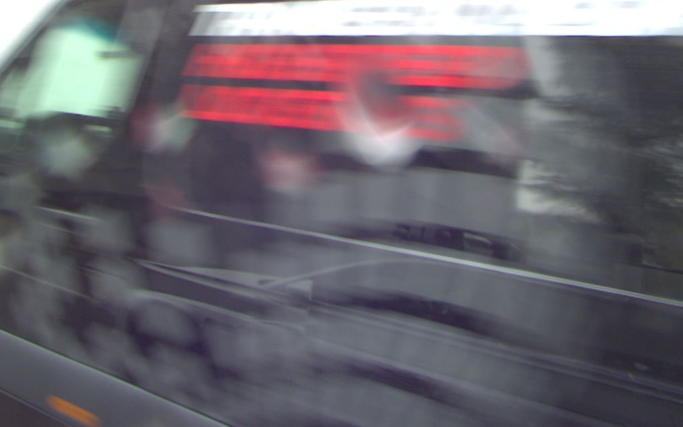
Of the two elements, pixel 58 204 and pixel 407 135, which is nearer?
pixel 407 135

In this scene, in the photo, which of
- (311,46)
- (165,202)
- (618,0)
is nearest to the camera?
(618,0)

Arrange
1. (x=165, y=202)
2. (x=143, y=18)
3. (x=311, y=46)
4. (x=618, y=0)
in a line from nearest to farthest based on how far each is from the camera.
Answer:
1. (x=618, y=0)
2. (x=311, y=46)
3. (x=165, y=202)
4. (x=143, y=18)

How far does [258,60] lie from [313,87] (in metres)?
0.29

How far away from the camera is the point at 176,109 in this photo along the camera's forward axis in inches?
81.4

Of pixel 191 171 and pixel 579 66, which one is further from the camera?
pixel 191 171

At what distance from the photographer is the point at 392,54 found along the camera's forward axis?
1813mm

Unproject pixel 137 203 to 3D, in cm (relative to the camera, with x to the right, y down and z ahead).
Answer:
(-69, -3, 220)

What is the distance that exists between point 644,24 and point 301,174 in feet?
3.02

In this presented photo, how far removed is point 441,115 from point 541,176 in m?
0.30

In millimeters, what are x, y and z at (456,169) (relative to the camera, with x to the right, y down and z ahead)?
(284, -109, 1646)

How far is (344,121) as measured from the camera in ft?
6.08

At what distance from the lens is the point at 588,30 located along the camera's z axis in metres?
1.53

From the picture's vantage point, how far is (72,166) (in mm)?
2418

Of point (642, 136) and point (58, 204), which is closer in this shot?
point (642, 136)

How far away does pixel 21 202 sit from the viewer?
2412mm

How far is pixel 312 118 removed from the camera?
189cm

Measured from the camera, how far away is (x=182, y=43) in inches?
87.2

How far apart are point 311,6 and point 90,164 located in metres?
1.03

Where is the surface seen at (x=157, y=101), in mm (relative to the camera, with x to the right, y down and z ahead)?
(-625, -364, 2173)

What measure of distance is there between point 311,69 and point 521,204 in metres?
0.74

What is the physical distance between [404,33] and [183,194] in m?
0.85

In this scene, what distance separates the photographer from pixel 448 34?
66.2 inches
